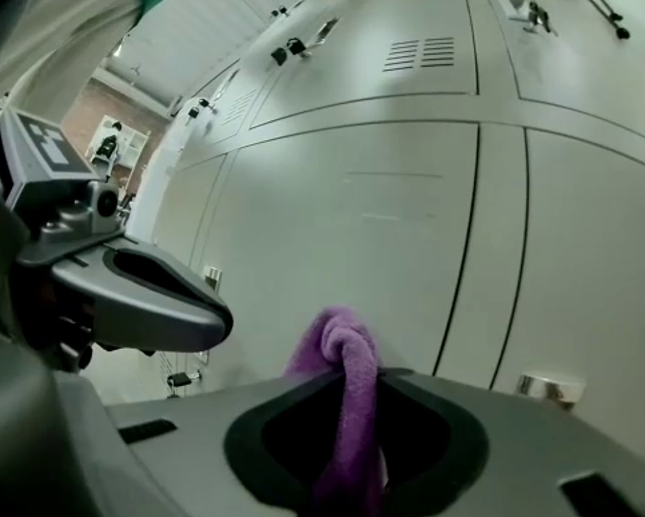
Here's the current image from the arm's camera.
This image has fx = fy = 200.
The cloth at (338, 337) lies at roughly 10.5 cm from the camera.
In this image, the depth of the locker doors at (371, 221) is roughly 12.3 cm.
The distance between the lens and pixel (196, 361) is 21.2 cm.
The distance from the camera to pixel (425, 303) is 9.6 cm.
The distance from the locker doors at (371, 221) to the cloth at (338, 337) is 7.3 cm.
From pixel (282, 265) to pixel (196, 361) it is 17.6 cm.
The distance between the lens and pixel (441, 179) is 10.2 cm.
